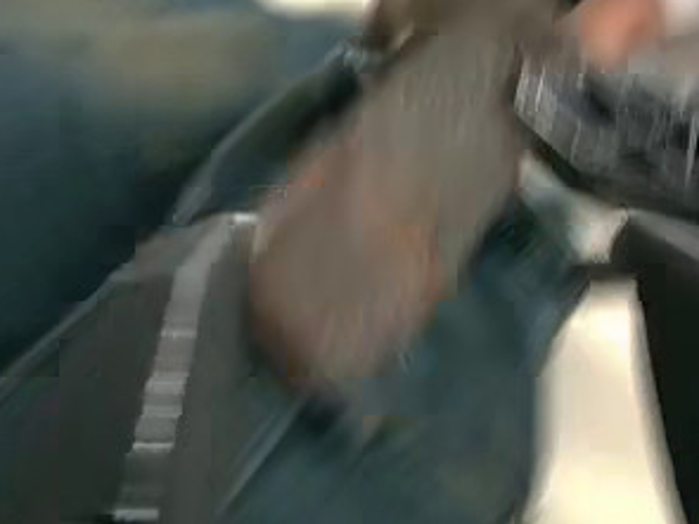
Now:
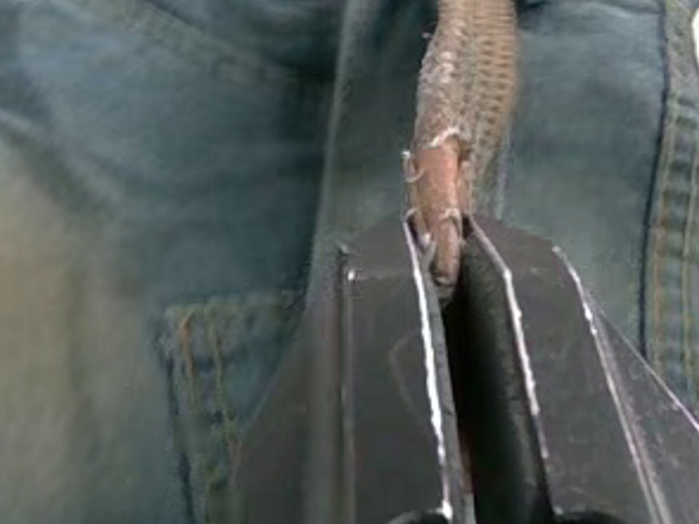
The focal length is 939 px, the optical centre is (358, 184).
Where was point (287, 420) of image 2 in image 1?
on the gripper
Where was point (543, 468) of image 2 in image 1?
on the gripper
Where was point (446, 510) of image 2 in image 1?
on the gripper
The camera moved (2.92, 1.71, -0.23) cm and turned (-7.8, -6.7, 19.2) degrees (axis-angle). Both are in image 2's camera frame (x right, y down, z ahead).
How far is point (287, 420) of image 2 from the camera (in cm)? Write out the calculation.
Same point in image 1: it moves with the camera, so can't triangulate
Depth by eye ≈ 6.7 cm
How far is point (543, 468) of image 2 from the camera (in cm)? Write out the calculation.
Same point in image 1: it moves with the camera, so can't triangulate
Depth by eye ≈ 6.1 cm
